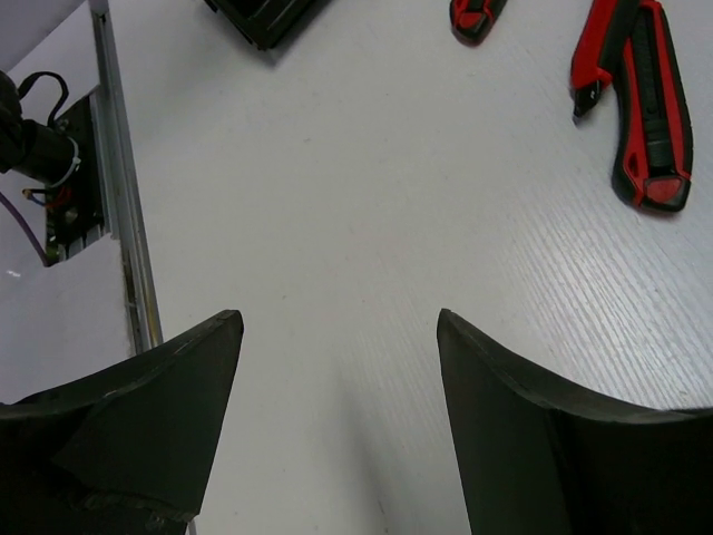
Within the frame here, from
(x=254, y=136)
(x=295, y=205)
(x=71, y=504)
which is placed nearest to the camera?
(x=71, y=504)

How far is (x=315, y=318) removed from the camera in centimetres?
34.2

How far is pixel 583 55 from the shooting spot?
28.6 centimetres

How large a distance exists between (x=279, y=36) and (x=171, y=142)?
0.545 ft

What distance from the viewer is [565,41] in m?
0.31

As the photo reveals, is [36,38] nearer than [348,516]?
No

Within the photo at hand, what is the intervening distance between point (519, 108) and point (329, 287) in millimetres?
194

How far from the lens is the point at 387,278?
32.5 centimetres

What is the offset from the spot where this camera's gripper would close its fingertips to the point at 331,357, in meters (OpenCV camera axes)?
(-0.013, 0.046, 0.178)

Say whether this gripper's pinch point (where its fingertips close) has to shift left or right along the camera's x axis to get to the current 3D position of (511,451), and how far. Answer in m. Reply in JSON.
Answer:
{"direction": "right", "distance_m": 0.035}

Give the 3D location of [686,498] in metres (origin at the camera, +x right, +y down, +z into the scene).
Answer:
(0.033, 0.023, 0.044)

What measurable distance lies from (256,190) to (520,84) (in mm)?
238

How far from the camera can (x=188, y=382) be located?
10.4 centimetres

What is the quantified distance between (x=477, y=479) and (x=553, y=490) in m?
0.04

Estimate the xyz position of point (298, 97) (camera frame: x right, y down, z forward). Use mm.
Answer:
(-56, -168, 413)

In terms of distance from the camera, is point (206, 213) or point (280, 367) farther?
point (206, 213)

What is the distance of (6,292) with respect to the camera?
21.14 inches

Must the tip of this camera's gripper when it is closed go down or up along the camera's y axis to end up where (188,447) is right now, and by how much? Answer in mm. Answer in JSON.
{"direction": "down", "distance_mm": 25}

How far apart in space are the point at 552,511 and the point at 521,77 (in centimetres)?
32.5

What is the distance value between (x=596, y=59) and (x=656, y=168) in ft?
0.27

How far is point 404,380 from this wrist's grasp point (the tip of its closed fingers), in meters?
0.17

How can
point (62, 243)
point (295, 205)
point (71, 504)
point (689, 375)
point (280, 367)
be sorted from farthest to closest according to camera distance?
point (62, 243), point (295, 205), point (280, 367), point (689, 375), point (71, 504)

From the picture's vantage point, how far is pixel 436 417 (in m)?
0.28

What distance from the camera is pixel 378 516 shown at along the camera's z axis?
28.3 centimetres

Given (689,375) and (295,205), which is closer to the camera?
(689,375)

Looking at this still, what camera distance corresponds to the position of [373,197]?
34.8 cm

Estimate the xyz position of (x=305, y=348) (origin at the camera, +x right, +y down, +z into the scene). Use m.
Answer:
(-0.040, 0.057, 0.338)
